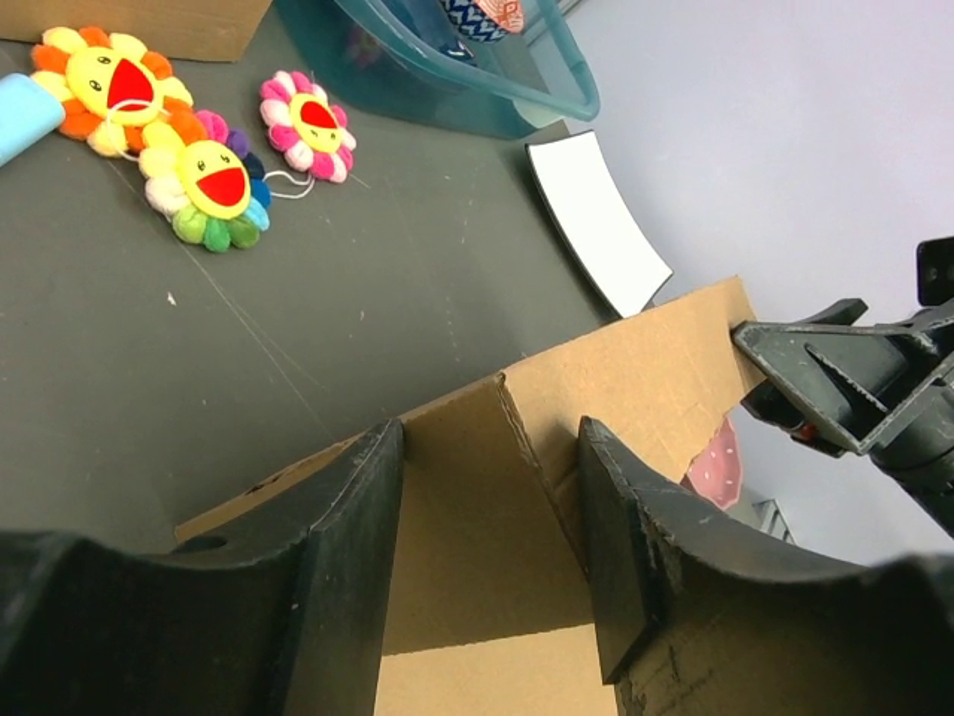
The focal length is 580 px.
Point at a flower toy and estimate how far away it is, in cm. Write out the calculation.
Pixel: (206, 187)
Endpoints: (188, 112), (222, 251)
Apparent size = √((222 − 188)² + (251 − 112)²) = 143 px
Physical size ≈ 6.9 cm
Distance from the camera = focal length × physical size ÷ apparent size = 580 × 6.9 ÷ 143 = 28.0 cm
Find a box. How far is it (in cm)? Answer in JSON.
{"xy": [488, 634], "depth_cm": 14.6}
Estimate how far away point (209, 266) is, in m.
0.294
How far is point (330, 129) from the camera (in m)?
0.376
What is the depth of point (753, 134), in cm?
68.8
